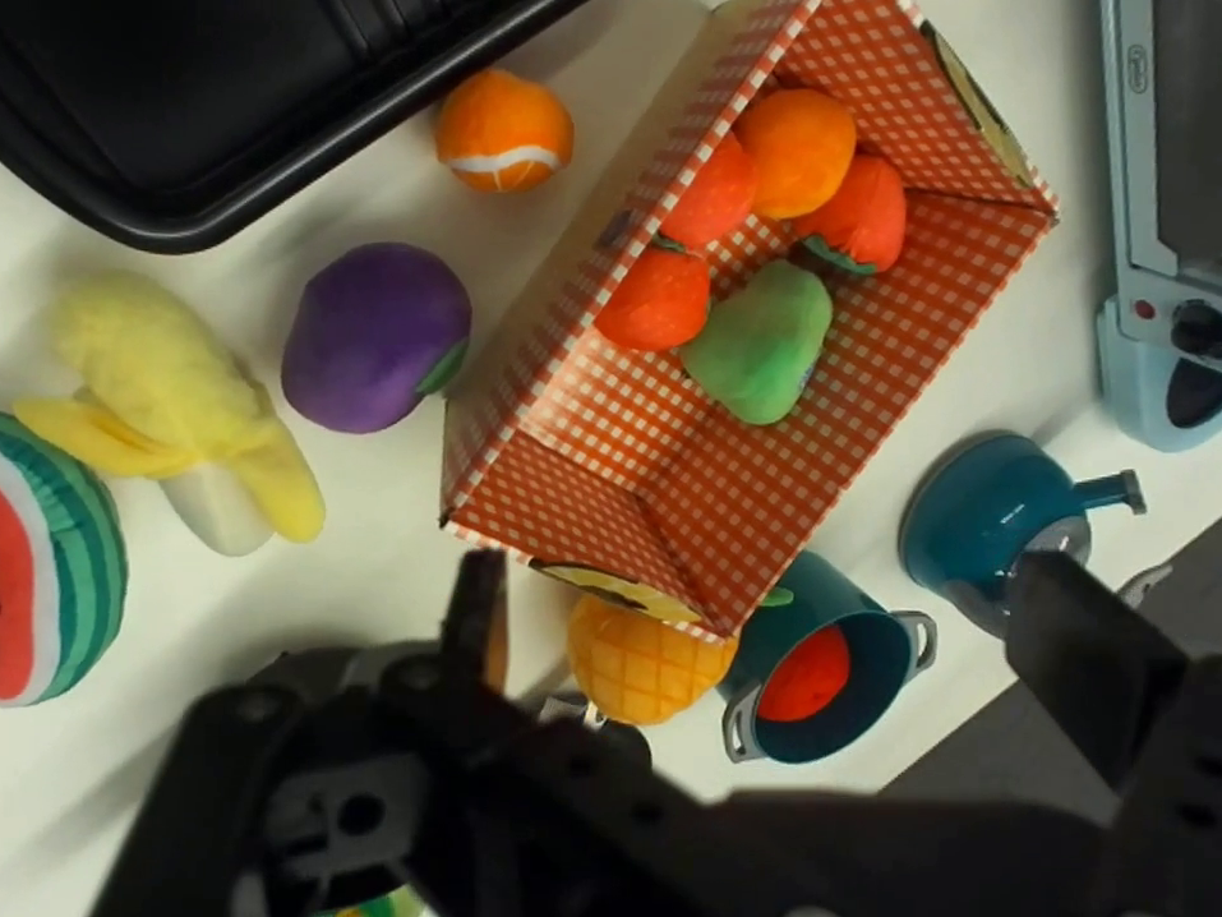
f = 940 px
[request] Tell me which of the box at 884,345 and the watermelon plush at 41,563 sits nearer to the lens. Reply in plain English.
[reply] The watermelon plush, it seems.
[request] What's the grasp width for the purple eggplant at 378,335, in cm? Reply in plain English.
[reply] About 6.8 cm.
